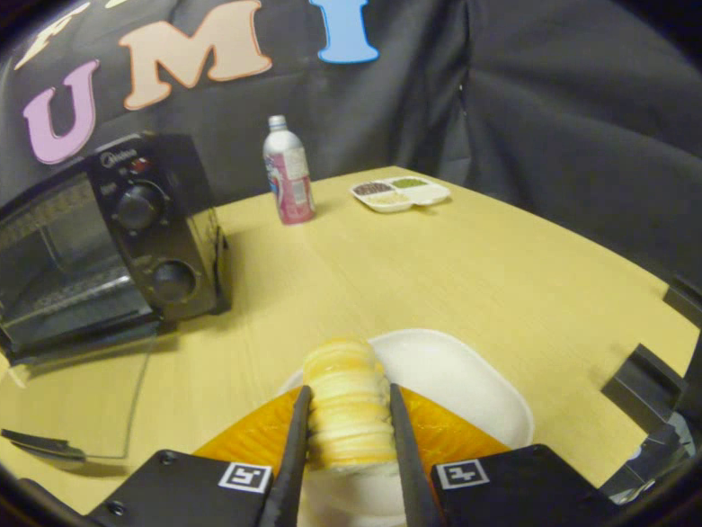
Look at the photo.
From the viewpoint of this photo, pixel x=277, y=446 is 8.3 cm away.
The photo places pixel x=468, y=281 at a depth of 27.1 cm.
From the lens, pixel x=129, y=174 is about 16.4 cm away.
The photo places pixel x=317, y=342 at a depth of 22.9 cm.
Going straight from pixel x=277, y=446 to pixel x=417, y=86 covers 90.0 cm.
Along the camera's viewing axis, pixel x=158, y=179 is 18.0 cm out.
